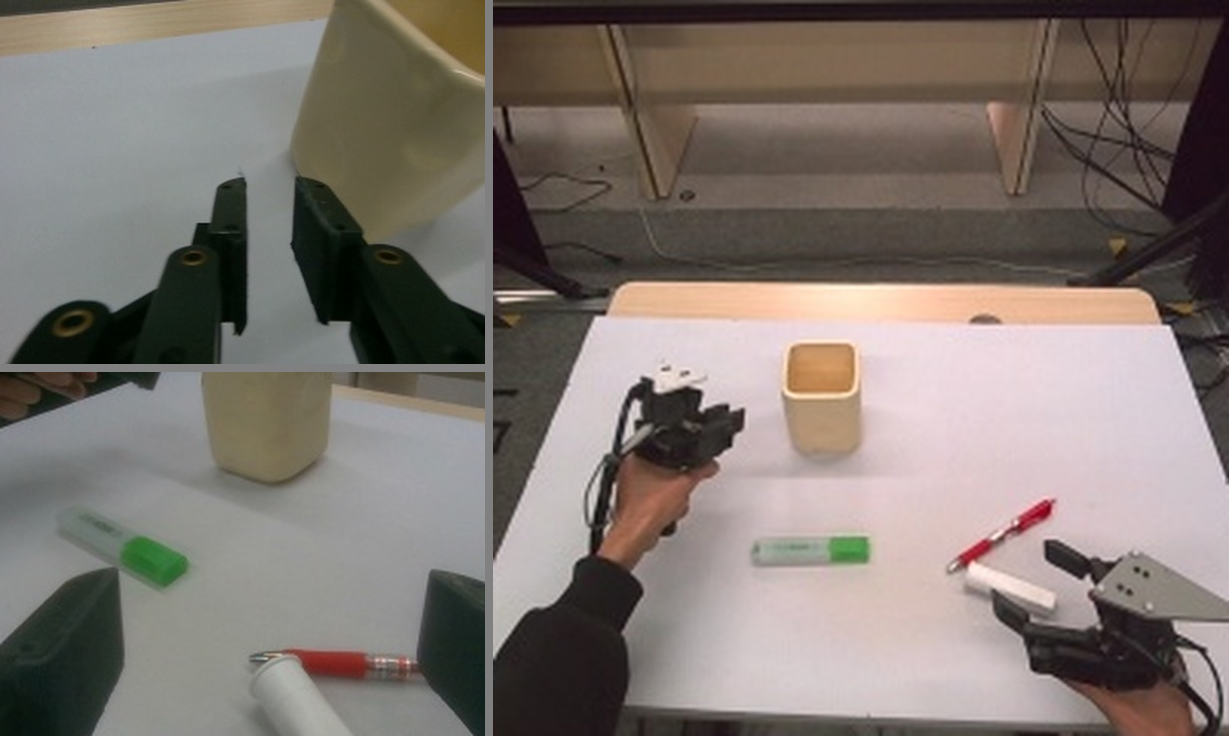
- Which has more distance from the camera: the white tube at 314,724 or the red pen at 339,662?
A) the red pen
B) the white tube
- A) the red pen
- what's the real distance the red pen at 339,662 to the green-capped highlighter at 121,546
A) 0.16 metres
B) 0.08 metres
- A) 0.16 metres
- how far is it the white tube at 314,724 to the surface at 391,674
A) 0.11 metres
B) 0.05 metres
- B) 0.05 metres
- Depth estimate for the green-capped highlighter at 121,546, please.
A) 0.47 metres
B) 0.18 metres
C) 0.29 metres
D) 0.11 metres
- C) 0.29 metres
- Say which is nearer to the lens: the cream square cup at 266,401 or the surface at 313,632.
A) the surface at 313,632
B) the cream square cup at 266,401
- A) the surface at 313,632
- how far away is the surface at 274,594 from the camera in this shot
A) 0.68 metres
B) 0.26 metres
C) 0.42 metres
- B) 0.26 metres
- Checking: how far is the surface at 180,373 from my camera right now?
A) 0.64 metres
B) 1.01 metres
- A) 0.64 metres
